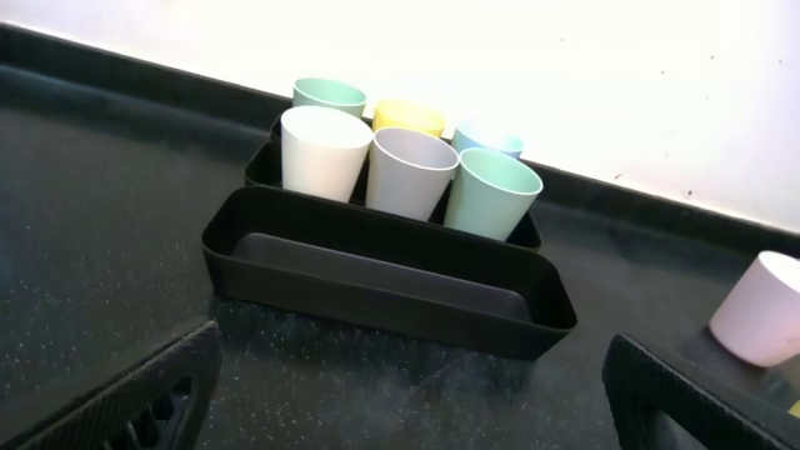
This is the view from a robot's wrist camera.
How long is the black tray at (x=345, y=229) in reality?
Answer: 0.274 metres
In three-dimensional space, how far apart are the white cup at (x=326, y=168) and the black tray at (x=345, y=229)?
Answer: 0.053 metres
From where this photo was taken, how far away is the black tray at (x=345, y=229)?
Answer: 0.339 metres
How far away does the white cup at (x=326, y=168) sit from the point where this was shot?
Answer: 0.336 metres
